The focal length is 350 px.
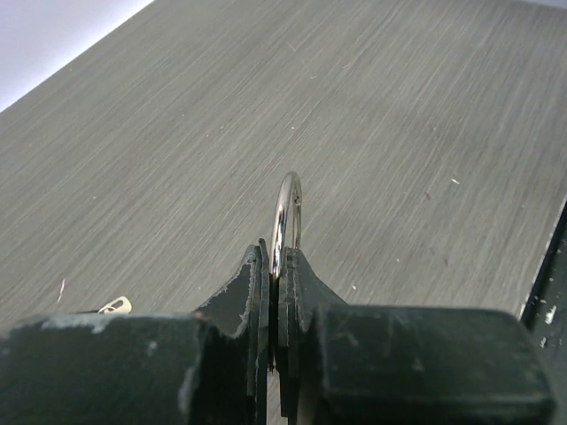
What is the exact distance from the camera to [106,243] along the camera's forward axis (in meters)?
0.372

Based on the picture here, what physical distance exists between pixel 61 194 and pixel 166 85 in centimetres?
20.8

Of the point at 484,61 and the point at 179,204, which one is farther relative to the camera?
the point at 484,61

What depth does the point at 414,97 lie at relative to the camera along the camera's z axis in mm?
429

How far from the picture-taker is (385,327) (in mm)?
34

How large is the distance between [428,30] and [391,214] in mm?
321

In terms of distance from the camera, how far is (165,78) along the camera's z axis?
20.11 inches

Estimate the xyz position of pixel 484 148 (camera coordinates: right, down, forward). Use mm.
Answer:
(218, -72, 377)

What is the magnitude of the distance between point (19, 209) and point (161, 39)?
34.2 cm

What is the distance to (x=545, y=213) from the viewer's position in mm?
329

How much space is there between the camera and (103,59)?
21.96 inches

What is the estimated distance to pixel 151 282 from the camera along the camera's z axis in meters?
0.342

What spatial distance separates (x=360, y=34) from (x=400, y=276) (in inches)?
14.80

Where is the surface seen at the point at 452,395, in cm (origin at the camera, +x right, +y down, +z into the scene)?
(1.5, 1.6, 3.0)

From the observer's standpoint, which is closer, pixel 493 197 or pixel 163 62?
pixel 493 197

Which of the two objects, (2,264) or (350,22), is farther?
(350,22)

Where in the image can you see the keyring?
(285,212)

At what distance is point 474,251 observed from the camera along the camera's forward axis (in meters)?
0.319
